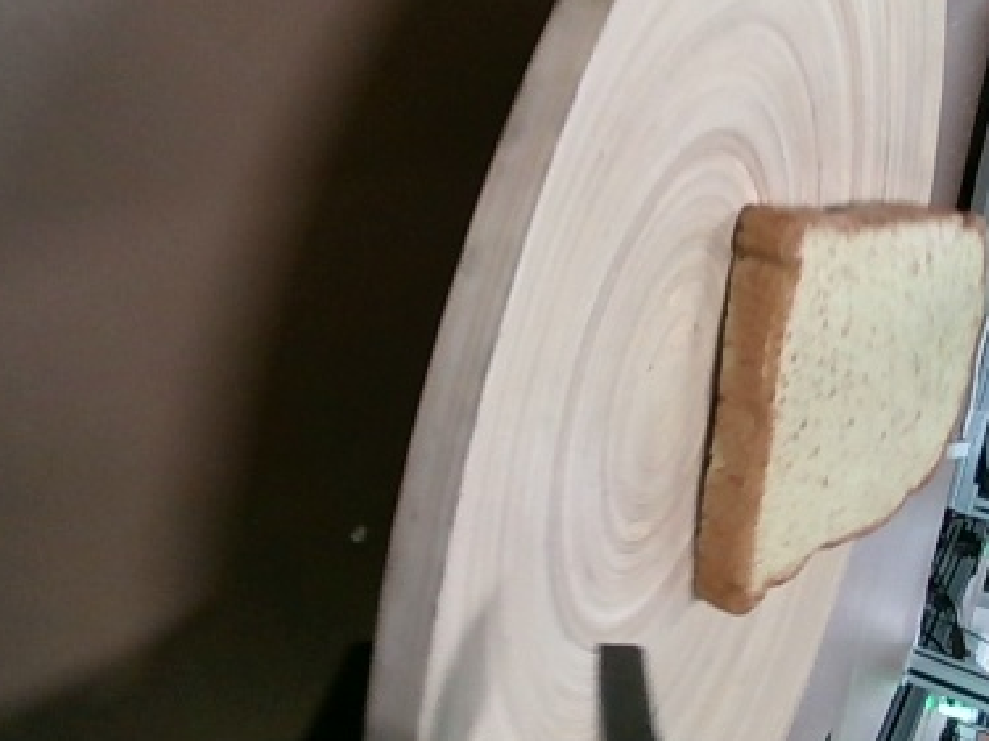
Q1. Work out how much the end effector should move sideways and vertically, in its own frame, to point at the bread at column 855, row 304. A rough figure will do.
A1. Move the gripper 93 mm to the right and 55 mm up.

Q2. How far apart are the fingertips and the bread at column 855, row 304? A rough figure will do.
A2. The gap is 169 mm.

